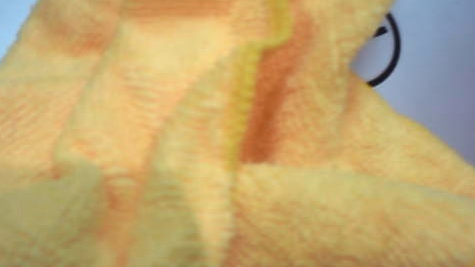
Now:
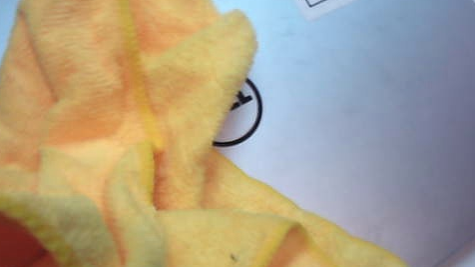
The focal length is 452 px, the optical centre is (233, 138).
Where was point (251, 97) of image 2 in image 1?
[387, 30]
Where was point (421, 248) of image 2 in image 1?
out of view
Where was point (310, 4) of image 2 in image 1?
out of view
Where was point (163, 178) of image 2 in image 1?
[282, 116]
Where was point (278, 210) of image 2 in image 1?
[430, 183]
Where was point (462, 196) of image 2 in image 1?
out of view
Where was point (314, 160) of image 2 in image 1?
[469, 123]
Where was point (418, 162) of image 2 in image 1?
out of view
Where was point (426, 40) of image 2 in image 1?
out of view
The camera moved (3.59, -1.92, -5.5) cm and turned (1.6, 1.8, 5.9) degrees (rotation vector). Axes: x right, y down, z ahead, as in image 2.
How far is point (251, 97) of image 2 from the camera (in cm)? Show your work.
Same point in image 1: (387, 30)
Lens distortion: small
With the camera's turn undone = (387, 30) rotated by (-1.6, -1.8, -5.9) degrees = (359, 30)
Disparity in x = 359 - 251 = 108 px
Pixels from centre = 359 - 233 = 126 px
Depth = (focal length * move right - pixels from centre * move ahead) / disparity = (452 * 3.59 - 126 * (-5.5)) / 108 = (1622.68 - (-693)) / 108 = 2315.68 / 108 = 21.4 cm
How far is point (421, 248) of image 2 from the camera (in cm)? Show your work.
Same point in image 1: out of view, so can't triangulate
Depth ≈ 20.7 cm
